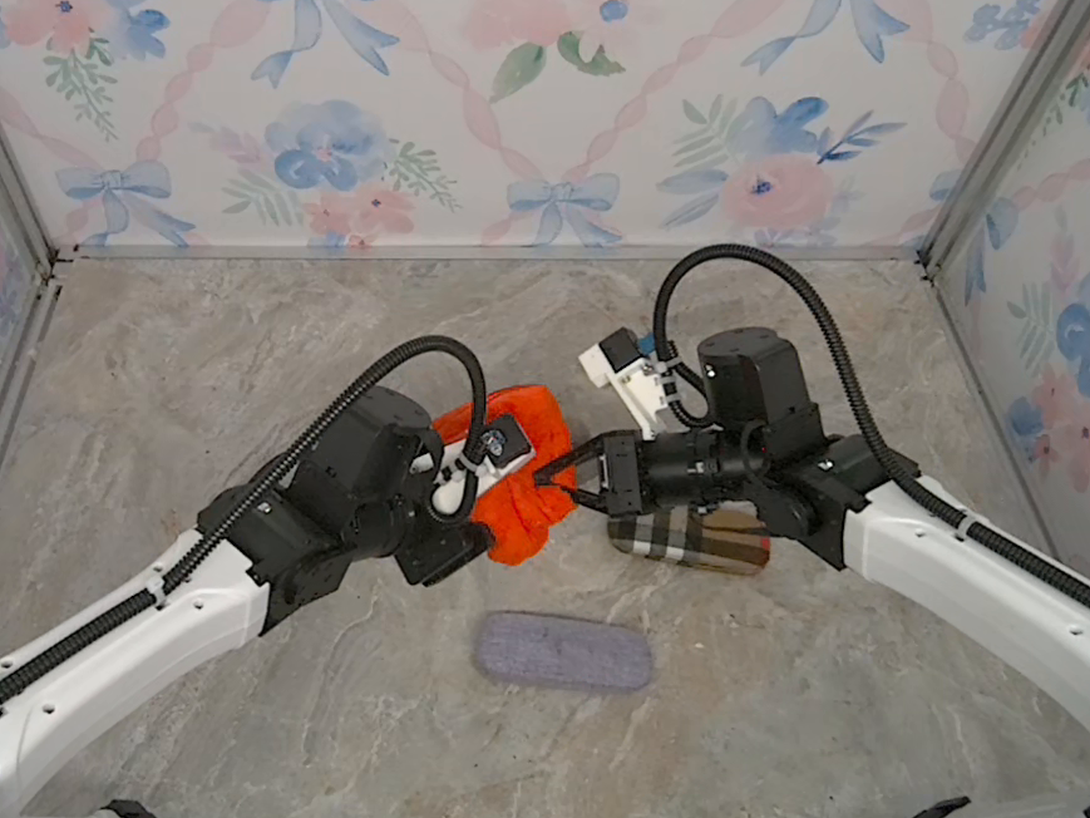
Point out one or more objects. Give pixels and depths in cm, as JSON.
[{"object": "purple fabric eyeglass case", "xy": [551, 650], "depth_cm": 86.5}]
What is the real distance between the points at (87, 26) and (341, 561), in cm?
72.2
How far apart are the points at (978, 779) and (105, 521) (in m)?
0.871
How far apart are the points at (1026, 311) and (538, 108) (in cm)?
61.6
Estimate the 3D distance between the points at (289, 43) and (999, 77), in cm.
80.3
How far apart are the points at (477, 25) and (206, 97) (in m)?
0.324
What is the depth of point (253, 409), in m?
1.081
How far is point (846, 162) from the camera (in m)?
1.163
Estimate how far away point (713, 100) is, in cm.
110.5
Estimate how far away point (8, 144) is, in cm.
113.0
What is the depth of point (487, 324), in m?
1.159
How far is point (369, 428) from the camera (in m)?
0.596
